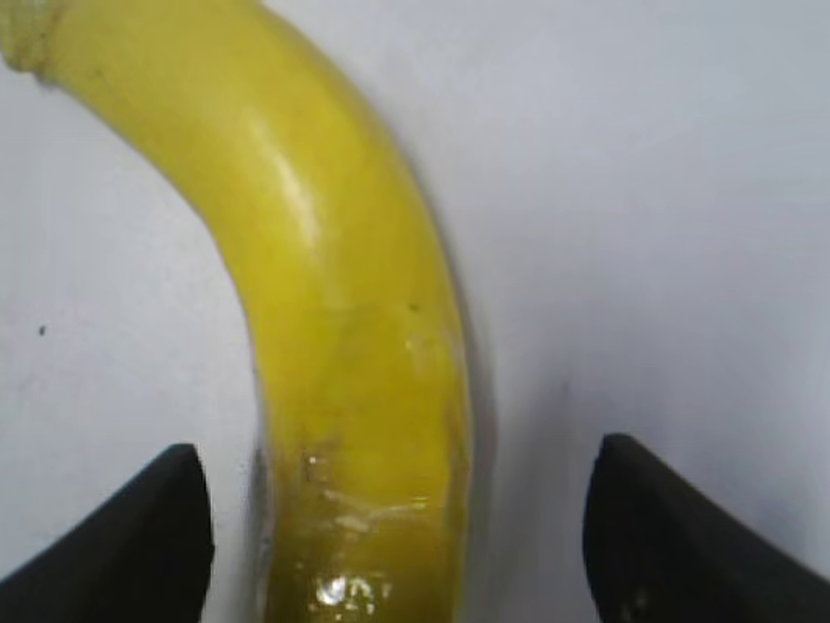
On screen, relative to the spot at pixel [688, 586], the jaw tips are higher.
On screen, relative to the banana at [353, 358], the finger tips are lower.
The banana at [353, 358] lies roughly 2.7 centimetres from the fingertips.
